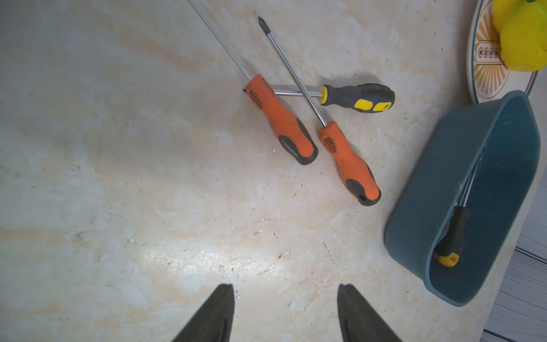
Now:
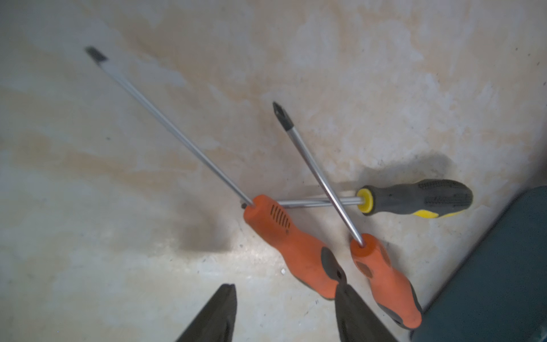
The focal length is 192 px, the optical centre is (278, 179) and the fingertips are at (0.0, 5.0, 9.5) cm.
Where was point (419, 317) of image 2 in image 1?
[377, 190]
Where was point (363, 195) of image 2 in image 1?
[321, 90]
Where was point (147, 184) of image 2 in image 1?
[186, 66]
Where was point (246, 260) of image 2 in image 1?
[248, 135]
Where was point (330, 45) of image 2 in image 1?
out of view
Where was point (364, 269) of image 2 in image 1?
[330, 145]
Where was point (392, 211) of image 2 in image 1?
[341, 103]
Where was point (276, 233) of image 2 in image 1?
[266, 98]
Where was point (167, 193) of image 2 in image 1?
[197, 75]
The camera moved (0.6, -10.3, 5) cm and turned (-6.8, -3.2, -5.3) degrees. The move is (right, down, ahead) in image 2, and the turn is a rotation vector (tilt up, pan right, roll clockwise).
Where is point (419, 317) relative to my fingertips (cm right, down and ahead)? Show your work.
In image 1: (377, 190)
Lens distortion: small
Corrected for the turn = (377, 190) rotated by (6.8, 3.2, 5.3) degrees = (390, 177)
Parallax in y = 177 − 317 = -140 px
Pixels from centre = 177 − 179 = -2 px
Depth = (focal length × move down − pixels from centre × move ahead) / parallax = (192 × (-10.3) − (-2) × 5) / (-140) = (-1977.6 − (-10)) / (-140) = -1967.6 / (-140) = 14.1 cm
Right of the camera ≈ 10.4 cm
Down from the camera ≈ 9.5 cm
From the fingertips = (right, down, depth) − fingertips = (10.4, 9.5, 14.1) − (0.0, 5.0, 9.5) = (10.4, 4.5, 4.6) cm
Between the fingers? no
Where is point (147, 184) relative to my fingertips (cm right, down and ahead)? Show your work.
In image 1: (186, 66)
Lens distortion: small, but non-square pixels can throw off triangulation
Estimated depth ≈ 8.5 cm
Right of the camera = (x − centre x) × depth / focal length = (147 − 278) × 8.5 / 192 = -5.8 cm
Down from the camera = (y − centre y) × depth / focal length = (184 − 179) × 8.5 / 192 = 0.2 cm
From the fingertips = (right, down, depth) − fingertips = (-5.8, 0.2, 8.5) − (0.0, 5.0, 9.5) = (-5.8, -4.8, -1.0) cm
Between the fingers? no
